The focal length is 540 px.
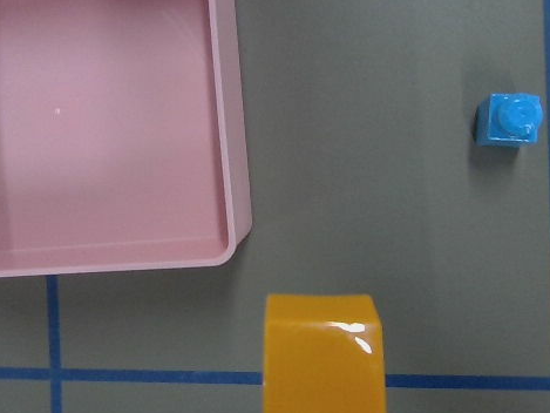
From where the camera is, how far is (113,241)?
0.442 m

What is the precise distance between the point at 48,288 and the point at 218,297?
0.474 feet

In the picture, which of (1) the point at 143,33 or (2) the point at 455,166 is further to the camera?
(1) the point at 143,33

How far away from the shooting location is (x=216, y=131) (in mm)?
426

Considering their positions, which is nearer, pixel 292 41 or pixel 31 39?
pixel 292 41

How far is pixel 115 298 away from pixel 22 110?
6.89 inches

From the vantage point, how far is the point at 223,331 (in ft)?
1.416

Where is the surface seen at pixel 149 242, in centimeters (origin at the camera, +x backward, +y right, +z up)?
(-43.8, -10.1, -2.9)

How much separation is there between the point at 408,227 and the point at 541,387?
0.148m

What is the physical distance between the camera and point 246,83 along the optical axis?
42.4cm

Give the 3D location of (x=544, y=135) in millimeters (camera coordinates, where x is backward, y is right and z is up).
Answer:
(-393, 197, 52)

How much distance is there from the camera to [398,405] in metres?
0.412

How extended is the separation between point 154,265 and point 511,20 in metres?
0.310

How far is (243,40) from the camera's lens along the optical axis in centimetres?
42.4

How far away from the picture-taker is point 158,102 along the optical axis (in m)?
0.433

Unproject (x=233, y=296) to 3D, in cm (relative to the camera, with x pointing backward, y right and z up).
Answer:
(-43.0, -3.2, -7.0)

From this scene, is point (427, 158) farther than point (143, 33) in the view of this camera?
No

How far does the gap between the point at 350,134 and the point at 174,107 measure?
14.1 cm

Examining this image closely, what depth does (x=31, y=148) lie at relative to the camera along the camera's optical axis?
451 mm

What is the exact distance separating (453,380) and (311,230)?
0.152m

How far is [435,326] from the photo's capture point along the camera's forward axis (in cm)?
40.7
